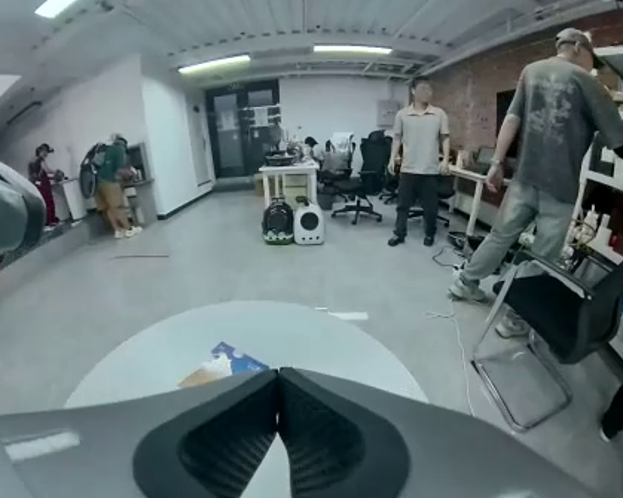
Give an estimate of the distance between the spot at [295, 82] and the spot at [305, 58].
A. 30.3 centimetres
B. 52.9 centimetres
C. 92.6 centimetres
C. 92.6 centimetres

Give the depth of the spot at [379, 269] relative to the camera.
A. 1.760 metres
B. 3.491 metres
A. 1.760 metres

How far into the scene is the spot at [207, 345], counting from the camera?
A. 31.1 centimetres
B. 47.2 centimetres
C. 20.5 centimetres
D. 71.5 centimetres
A. 31.1 centimetres

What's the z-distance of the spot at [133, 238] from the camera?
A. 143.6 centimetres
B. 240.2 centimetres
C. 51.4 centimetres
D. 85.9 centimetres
B. 240.2 centimetres

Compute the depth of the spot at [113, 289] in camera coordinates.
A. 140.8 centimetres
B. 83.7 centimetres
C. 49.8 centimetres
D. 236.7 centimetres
A. 140.8 centimetres

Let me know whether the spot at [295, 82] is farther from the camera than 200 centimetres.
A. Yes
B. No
A. Yes

